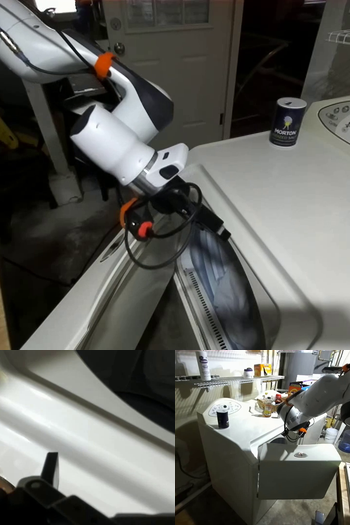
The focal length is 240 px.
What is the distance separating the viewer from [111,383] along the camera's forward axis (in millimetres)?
936

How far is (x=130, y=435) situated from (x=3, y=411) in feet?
0.485

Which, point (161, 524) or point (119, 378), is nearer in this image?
point (161, 524)

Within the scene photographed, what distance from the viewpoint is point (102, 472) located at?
0.835 feet

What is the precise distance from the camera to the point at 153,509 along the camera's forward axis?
0.805 feet

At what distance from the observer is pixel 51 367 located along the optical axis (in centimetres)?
27.8

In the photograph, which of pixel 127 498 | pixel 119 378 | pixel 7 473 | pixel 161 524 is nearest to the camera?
pixel 161 524

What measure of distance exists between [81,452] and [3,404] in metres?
0.109

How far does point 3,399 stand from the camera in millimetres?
278

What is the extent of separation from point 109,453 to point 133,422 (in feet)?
0.130

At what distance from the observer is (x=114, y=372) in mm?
887

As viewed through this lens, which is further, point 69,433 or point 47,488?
point 69,433

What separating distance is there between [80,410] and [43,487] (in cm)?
15.0

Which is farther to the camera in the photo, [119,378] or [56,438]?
[119,378]

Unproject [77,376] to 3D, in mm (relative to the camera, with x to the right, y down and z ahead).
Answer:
(-12, -70, 278)

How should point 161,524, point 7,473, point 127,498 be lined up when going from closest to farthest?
point 161,524 < point 127,498 < point 7,473

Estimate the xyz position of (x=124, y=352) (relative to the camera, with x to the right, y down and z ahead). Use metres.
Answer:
(0.119, -0.279, 0.788)

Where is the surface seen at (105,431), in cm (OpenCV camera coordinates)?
(1.8, -0.7, 24.9)

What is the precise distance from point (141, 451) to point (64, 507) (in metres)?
0.163

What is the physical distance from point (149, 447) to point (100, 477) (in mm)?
58

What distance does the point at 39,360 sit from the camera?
278 millimetres

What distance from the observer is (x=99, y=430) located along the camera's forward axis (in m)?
0.251

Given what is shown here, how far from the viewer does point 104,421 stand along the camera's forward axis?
0.820 feet
